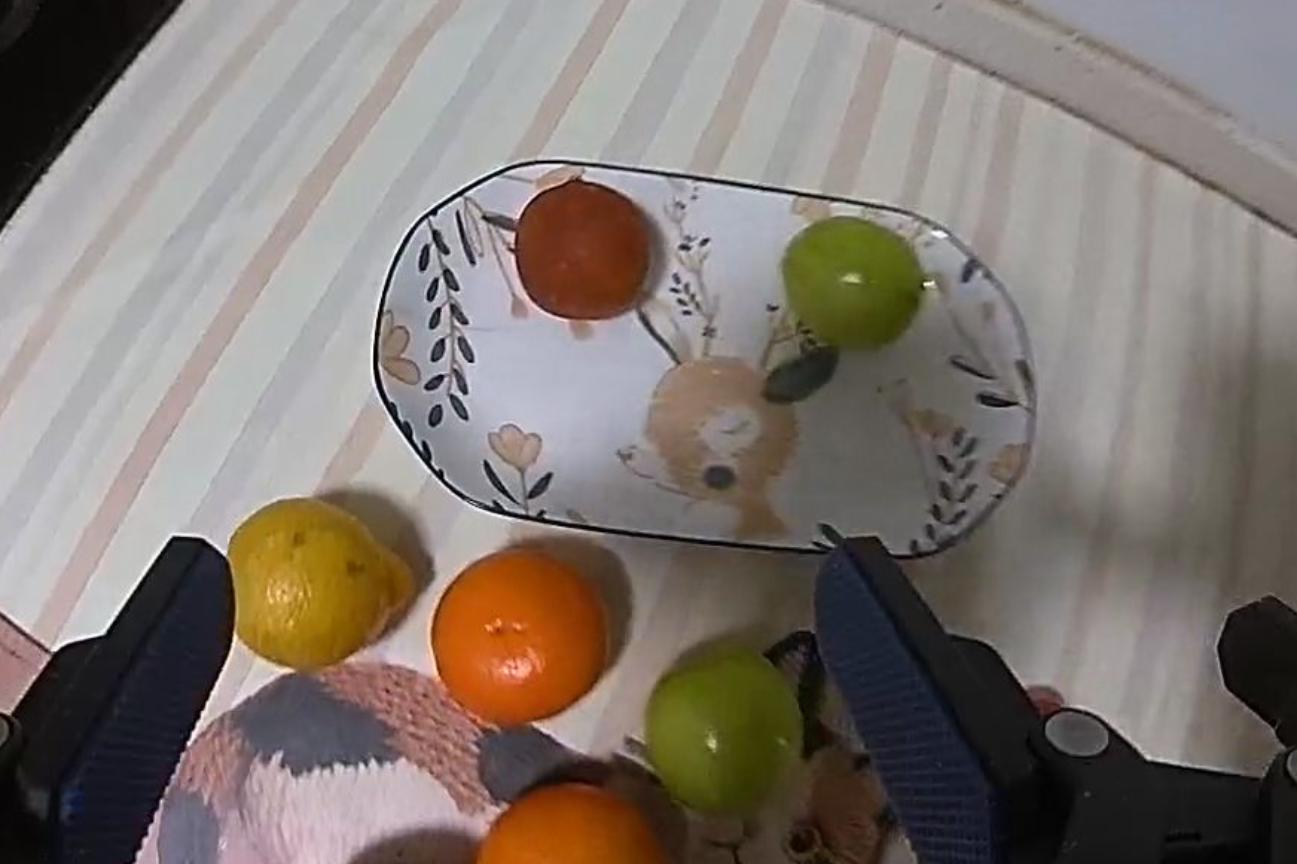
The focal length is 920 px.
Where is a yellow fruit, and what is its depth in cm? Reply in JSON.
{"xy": [307, 580], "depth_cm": 28.8}
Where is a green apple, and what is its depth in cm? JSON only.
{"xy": [853, 283], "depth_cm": 34.2}
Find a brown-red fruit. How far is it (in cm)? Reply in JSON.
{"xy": [582, 250], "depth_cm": 34.5}
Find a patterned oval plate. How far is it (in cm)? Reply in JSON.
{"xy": [961, 466], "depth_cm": 34.6}
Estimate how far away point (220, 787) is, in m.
0.306
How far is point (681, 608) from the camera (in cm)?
33.9
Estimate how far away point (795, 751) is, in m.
0.283
